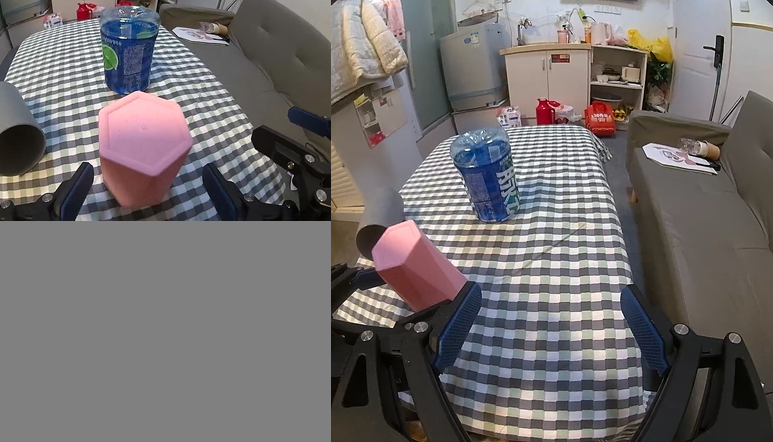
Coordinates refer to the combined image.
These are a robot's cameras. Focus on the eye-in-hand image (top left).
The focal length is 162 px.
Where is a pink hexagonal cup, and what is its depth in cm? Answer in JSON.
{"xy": [143, 146], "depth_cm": 7.6}
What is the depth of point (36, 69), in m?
0.243
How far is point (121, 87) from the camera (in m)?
0.213
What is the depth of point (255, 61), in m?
0.779
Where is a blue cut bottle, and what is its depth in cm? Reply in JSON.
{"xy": [128, 52], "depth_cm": 16.7}
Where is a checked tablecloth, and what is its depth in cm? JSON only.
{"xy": [61, 72], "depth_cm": 24.2}
